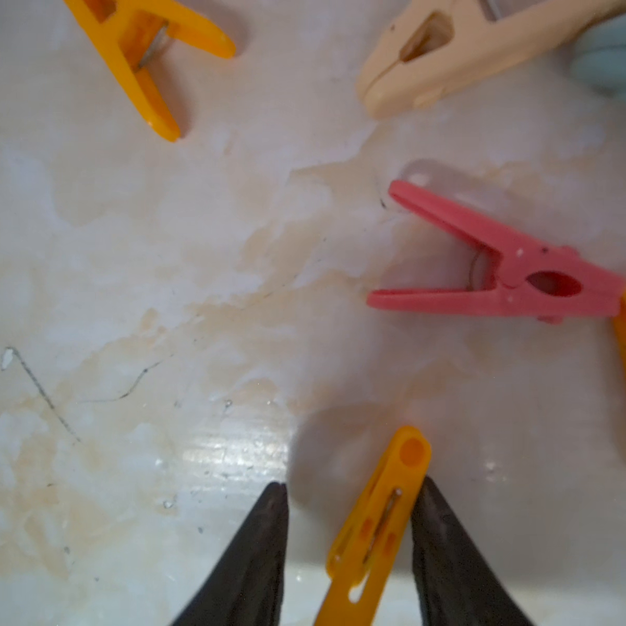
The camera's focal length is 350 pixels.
If one arm comes in from the left edge of the photo and another from the right, which arm is nearer to the red clothespin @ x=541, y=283, left or right?
Right
Which way should a virtual pan shift the view, right or left, so that the red clothespin drifts toward the centre?
Right
